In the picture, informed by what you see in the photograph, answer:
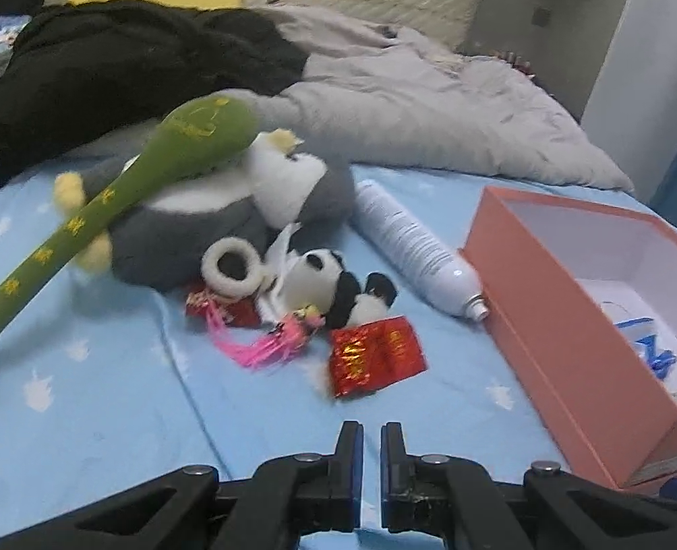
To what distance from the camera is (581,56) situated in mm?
1847

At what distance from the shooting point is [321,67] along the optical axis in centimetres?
98.3

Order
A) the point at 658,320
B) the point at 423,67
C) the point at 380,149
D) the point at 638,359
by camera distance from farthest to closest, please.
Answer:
1. the point at 423,67
2. the point at 380,149
3. the point at 658,320
4. the point at 638,359

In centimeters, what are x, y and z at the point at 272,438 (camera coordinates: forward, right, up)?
(34.8, -4.9, -11.6)

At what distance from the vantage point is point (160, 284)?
429 millimetres

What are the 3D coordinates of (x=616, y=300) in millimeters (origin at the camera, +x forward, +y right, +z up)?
(618, 380, -29)

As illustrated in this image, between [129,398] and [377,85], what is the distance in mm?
685

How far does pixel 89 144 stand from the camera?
0.625 meters

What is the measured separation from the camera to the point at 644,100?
1.859 metres

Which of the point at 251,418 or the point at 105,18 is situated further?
the point at 105,18

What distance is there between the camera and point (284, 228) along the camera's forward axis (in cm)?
49.9

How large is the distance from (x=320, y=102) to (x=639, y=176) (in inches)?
81.74

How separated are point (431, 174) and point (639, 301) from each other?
0.385 m

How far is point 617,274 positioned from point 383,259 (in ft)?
1.178

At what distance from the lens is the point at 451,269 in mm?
505

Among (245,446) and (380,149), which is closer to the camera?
(245,446)

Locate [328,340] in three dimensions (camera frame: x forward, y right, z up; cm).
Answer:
(45.2, -0.9, -5.8)

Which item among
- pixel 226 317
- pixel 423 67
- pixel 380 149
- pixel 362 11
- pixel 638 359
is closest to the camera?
pixel 638 359

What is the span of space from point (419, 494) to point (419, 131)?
735 millimetres

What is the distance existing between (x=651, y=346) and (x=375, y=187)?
0.365 metres

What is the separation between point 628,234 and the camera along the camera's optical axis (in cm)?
61.3

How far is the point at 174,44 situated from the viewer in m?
0.638

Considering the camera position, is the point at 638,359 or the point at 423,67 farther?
the point at 423,67
